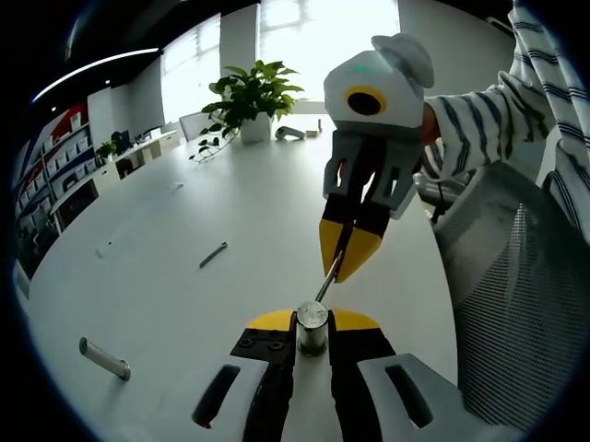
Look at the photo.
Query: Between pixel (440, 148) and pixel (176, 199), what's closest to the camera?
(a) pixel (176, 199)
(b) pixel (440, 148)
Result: (b)
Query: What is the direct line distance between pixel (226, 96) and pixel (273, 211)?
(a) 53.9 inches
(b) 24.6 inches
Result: (b)
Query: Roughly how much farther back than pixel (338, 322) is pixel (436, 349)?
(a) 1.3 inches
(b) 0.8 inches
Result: (a)
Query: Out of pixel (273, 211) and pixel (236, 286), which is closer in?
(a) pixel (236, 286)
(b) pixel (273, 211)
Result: (a)
